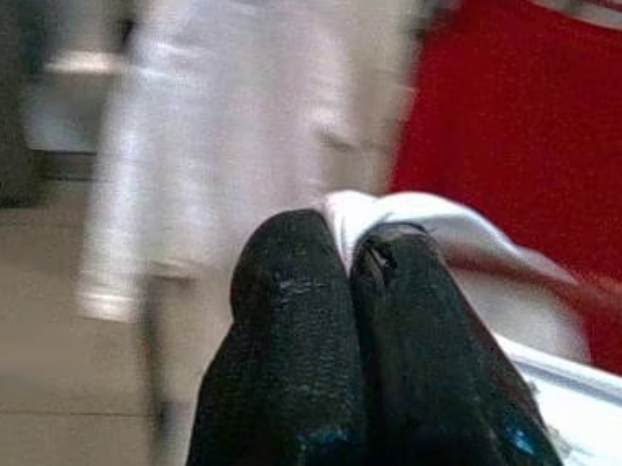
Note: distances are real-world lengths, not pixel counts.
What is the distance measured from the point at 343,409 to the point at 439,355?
1.1cm

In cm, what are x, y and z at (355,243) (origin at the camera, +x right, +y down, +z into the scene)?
(0.6, 0.1, 8.7)

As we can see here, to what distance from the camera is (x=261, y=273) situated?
0.246 ft

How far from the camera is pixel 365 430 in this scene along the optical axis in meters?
0.063

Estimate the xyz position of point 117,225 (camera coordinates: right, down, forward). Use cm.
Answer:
(-15.3, -0.6, 52.1)

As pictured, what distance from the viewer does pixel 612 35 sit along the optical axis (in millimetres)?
558

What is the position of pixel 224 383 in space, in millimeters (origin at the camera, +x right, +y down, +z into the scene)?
(-9, 15, 67)

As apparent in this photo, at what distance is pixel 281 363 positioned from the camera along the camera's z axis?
63 millimetres

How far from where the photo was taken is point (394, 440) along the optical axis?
0.205 feet

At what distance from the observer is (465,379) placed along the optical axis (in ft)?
0.207

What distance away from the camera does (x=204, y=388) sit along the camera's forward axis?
2.83 inches

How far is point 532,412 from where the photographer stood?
65 mm

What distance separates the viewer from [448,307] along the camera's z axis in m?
0.071
